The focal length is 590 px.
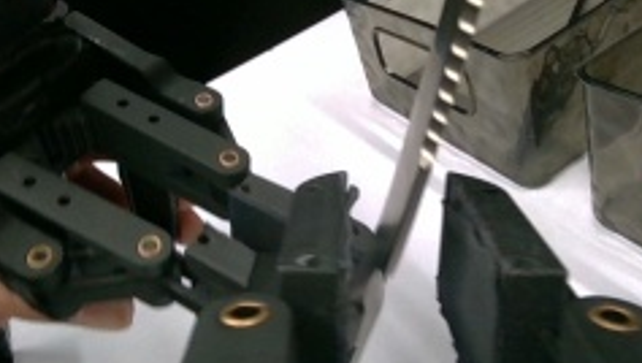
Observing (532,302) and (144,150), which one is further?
(144,150)

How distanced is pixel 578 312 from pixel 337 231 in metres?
0.032

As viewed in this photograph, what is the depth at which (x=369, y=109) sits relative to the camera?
0.391 m

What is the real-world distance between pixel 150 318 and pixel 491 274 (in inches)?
10.31

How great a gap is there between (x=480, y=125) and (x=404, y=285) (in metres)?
0.090

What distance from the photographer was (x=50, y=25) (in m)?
0.171

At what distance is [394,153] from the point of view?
0.347 m

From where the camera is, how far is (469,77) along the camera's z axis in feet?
0.904

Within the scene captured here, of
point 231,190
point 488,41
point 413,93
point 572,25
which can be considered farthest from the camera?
point 488,41

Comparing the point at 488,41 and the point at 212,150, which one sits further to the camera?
the point at 488,41

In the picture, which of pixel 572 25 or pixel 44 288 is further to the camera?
pixel 572 25

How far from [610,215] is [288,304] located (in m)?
0.215

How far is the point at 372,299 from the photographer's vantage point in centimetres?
13.6

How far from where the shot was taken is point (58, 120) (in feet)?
0.531

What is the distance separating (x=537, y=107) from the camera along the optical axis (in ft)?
0.848

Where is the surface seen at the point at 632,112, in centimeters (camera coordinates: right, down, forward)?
(10.8, -2.4, 20.0)

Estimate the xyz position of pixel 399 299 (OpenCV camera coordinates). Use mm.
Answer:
(35, 53, 264)

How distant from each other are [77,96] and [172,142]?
34 mm

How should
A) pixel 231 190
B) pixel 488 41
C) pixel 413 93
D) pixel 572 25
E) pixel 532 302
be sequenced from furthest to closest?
pixel 488 41, pixel 413 93, pixel 572 25, pixel 231 190, pixel 532 302

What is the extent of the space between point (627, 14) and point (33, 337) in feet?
1.123

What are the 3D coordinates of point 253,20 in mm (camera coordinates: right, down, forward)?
(-93, -224, 818)

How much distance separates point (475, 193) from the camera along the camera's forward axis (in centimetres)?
9.3

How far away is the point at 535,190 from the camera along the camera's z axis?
0.938ft
